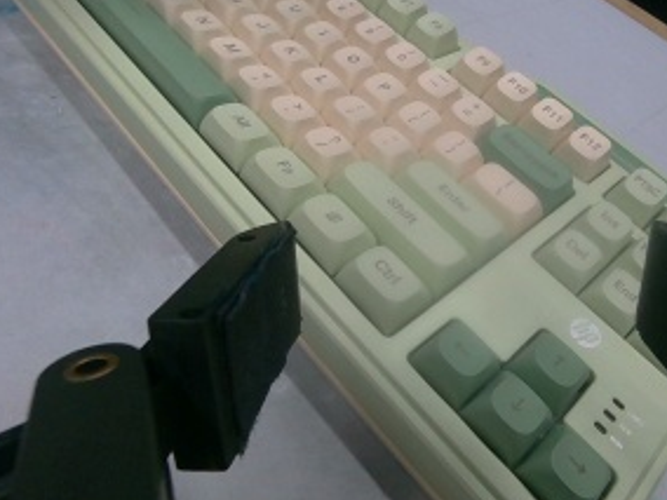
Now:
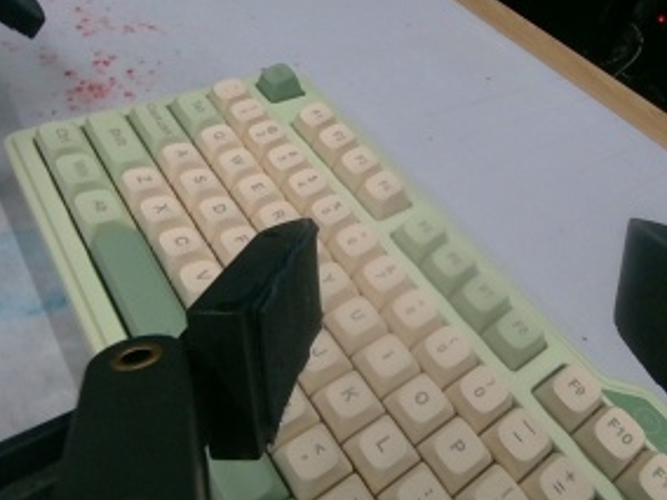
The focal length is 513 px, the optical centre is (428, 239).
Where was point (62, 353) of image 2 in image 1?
[22, 41]
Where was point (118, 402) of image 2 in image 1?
on the gripper
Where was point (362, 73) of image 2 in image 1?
out of view
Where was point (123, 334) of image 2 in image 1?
[82, 7]
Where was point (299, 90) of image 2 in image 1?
out of view
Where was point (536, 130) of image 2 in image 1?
out of view
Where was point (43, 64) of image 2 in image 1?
out of view
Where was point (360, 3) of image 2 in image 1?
out of view
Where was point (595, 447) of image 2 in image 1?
[496, 98]
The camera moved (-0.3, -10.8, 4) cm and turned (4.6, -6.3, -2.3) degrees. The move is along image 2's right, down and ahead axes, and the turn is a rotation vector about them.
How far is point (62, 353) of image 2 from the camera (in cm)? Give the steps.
In image 1: (22, 41)
Lens distortion: small
Without the rotation = (22, 41) rotated by (-4.6, 6.3, 2.3) degrees = (122, 86)
Disparity in y = 86 - 353 = -267 px
Pixels from centre = 86 - 239 = -153 px
Depth = (focal length * move down - pixels from centre * move ahead) / disparity = (513 * (-10.8) - (-153) * 4) / (-267) = (-5540.4 - (-612)) / (-267) = -4928.4 / (-267) = 18.5 cm
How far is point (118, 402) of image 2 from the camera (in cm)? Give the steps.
In image 1: it moves with the camera, so can't triangulate
Estimated depth: about 5.9 cm
